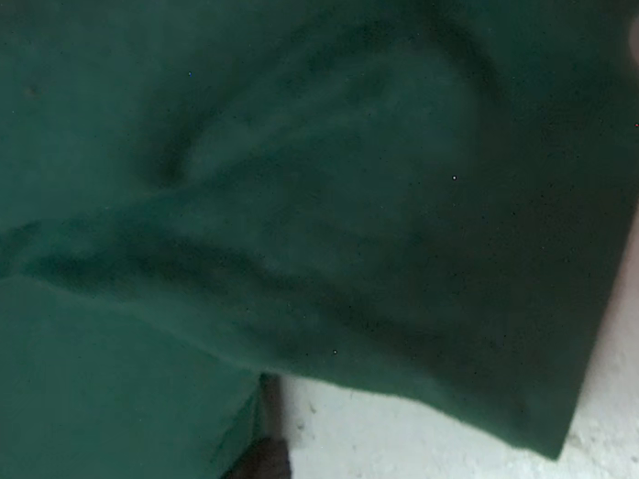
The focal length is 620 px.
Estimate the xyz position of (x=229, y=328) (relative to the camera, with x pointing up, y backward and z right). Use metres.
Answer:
(-0.017, -0.153, -0.017)

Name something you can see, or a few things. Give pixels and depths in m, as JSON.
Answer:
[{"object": "shirt", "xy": [231, 2], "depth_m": 0.106}]

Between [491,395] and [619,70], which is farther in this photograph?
[491,395]

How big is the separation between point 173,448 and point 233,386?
2.8 centimetres

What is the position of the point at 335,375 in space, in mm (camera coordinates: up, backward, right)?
(-27, -149, 5)

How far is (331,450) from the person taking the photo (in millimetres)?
174

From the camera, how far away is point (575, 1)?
0.102m

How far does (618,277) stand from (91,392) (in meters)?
0.146

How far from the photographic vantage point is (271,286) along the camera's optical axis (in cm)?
14.9

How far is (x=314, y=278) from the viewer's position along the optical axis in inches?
5.76

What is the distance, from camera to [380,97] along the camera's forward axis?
0.126 meters

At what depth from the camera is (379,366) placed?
0.144m

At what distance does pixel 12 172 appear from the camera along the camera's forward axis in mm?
127

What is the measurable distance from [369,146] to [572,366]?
6.1 centimetres

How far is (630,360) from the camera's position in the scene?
0.121 metres

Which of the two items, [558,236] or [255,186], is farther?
[255,186]

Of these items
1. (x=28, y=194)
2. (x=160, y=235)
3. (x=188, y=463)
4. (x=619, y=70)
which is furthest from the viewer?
(x=188, y=463)

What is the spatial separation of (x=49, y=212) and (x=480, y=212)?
0.265 ft
